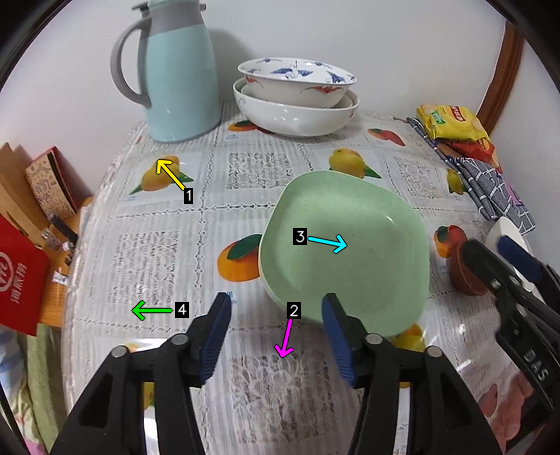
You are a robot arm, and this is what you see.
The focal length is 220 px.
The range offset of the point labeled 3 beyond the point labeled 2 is 4 centimetres.
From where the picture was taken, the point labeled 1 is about 25 centimetres away.
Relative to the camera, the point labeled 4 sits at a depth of 16 centimetres.
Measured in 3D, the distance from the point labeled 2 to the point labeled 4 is 13 centimetres.
